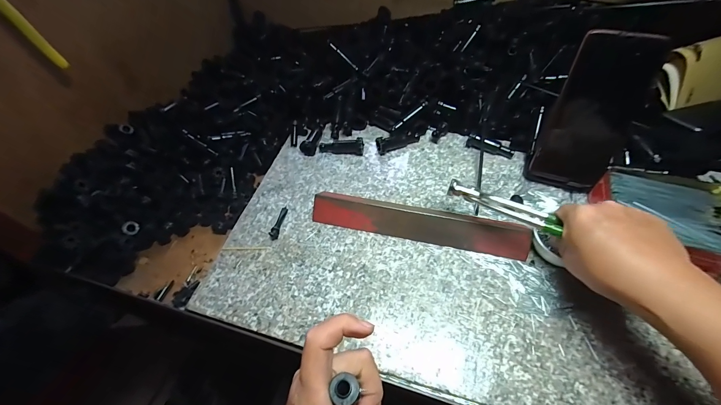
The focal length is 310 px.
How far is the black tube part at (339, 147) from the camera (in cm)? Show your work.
Opposite edges: (318, 146), (364, 146)
Real span ≈ 6.8 cm
Span in the image = 364 − 318 = 46 px
Distance from the camera = focal length × real span ÷ span in the image = 310 × 6.8 ÷ 46 = 45.8 cm
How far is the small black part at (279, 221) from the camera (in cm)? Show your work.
Opposite edges: (284, 207), (271, 240)
Real span ≈ 4.6 cm
Span in the image = √((284 − 271)² + (240 − 207)²) = 35 px
Distance from the camera = focal length × real span ÷ span in the image = 310 × 4.6 ÷ 35 = 40.7 cm
